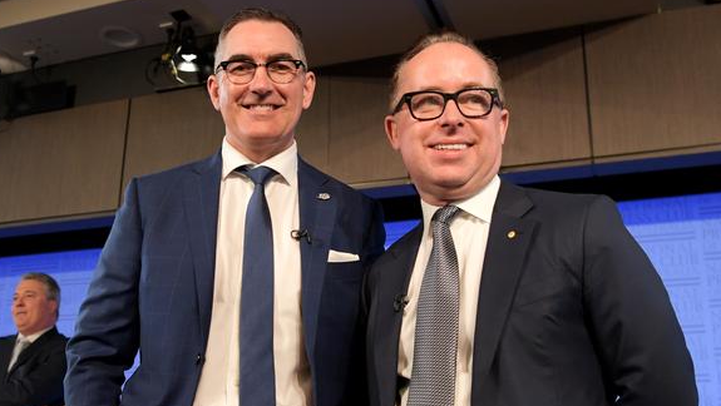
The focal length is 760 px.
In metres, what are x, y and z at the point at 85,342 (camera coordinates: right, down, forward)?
(-0.57, 0.29, 1.60)

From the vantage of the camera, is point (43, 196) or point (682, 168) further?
point (43, 196)

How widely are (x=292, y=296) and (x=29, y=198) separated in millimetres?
3446

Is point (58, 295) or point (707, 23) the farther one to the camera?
point (58, 295)

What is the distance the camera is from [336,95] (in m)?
4.01

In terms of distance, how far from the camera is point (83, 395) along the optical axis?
1548mm

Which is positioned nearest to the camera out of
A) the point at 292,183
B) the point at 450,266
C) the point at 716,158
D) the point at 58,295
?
the point at 450,266

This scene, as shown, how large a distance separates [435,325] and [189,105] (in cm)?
323

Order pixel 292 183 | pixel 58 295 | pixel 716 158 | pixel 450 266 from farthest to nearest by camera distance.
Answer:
1. pixel 58 295
2. pixel 716 158
3. pixel 292 183
4. pixel 450 266

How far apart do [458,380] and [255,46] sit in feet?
2.92

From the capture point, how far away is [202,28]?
4510mm

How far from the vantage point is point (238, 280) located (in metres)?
1.64

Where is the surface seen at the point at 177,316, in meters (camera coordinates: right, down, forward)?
(-0.38, 0.23, 1.58)

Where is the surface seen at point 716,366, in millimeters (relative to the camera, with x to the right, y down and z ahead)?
(1539, 707, 3290)

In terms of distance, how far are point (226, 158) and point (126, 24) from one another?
3.02 meters

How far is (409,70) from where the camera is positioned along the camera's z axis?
1.69 m

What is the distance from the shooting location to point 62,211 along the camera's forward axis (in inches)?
175

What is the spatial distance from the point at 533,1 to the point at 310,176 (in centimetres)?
196

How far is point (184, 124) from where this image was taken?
4319mm

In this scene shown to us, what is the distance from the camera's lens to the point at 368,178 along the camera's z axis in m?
3.84

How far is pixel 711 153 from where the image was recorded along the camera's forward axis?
3.32m

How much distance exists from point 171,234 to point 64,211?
305 centimetres

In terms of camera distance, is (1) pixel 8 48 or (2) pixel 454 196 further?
(1) pixel 8 48
